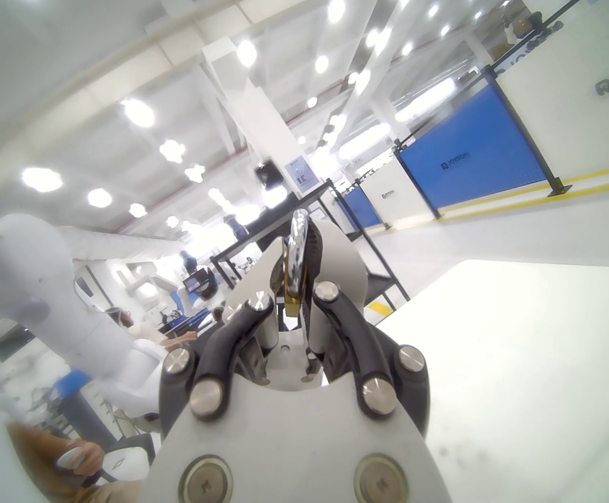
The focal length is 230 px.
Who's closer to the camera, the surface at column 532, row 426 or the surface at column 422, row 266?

the surface at column 532, row 426

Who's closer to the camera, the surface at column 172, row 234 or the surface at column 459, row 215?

the surface at column 459, row 215

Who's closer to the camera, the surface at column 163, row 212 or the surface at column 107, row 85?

the surface at column 107, row 85

